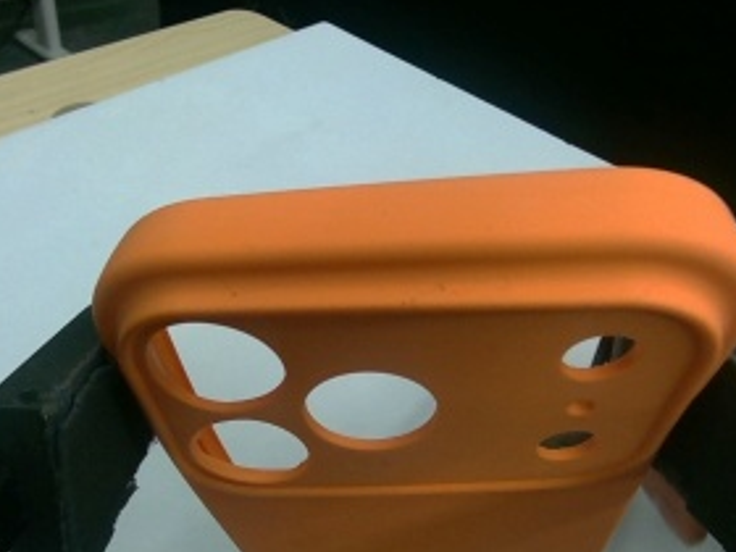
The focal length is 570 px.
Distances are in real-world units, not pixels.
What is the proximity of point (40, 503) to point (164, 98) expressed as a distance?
36.8cm

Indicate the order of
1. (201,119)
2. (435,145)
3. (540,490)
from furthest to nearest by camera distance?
(435,145) > (201,119) > (540,490)

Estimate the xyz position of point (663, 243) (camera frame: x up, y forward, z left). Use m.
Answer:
(0.003, 0.055, -0.028)

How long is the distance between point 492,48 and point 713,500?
2.903 feet

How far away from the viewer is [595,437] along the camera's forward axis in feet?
0.25

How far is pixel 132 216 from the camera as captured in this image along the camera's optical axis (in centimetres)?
30.1

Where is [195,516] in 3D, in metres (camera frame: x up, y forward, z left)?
(-0.088, 0.203, 0.063)

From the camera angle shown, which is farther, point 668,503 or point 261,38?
point 261,38

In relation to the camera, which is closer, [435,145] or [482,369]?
[482,369]

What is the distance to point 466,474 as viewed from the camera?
8.2 centimetres

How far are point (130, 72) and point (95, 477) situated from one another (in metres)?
0.44

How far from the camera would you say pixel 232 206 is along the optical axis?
2.49 inches

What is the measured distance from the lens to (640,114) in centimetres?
76.8

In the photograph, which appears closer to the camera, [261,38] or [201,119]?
[201,119]

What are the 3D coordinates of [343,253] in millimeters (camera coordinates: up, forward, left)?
(2, 57, 3)

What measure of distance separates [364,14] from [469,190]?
3.485 ft

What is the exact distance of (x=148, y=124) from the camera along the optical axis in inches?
14.14

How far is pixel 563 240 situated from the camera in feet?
0.18

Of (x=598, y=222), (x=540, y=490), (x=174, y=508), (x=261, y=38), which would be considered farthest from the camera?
(x=261, y=38)

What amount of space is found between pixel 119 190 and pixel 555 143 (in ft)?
1.08

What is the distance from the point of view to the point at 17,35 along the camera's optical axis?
5.269 ft

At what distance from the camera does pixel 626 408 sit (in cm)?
7.0
